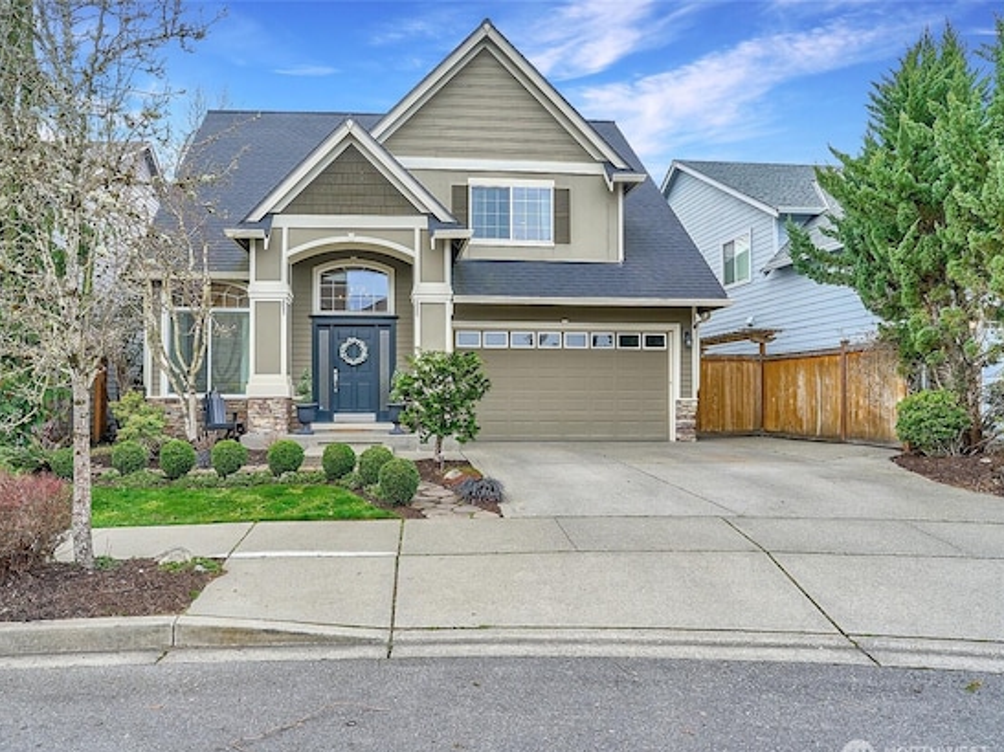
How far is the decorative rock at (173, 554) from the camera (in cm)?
568.0
